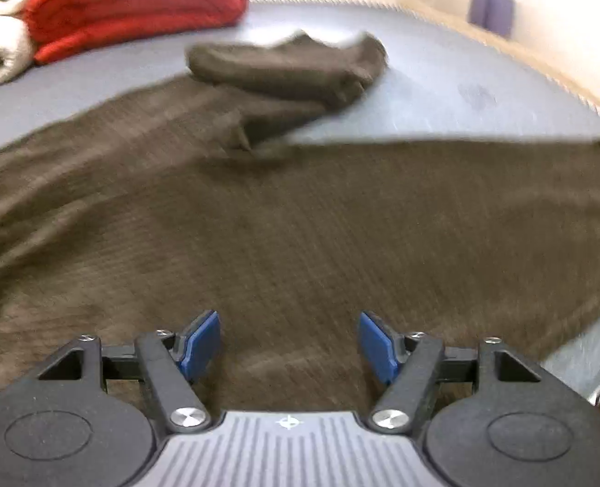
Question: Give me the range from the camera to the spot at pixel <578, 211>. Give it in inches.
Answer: Approximately 10.8 inches

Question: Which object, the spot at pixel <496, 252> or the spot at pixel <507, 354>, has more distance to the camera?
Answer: The spot at pixel <496, 252>

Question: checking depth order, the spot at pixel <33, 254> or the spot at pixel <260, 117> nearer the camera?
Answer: The spot at pixel <33, 254>

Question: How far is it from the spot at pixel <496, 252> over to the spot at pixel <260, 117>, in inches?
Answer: Approximately 9.2 inches

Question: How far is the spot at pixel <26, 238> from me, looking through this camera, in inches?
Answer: Approximately 7.5 inches

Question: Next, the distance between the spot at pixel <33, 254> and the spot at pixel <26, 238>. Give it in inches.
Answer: Approximately 0.8 inches

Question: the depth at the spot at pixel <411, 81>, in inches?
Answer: Approximately 20.4 inches

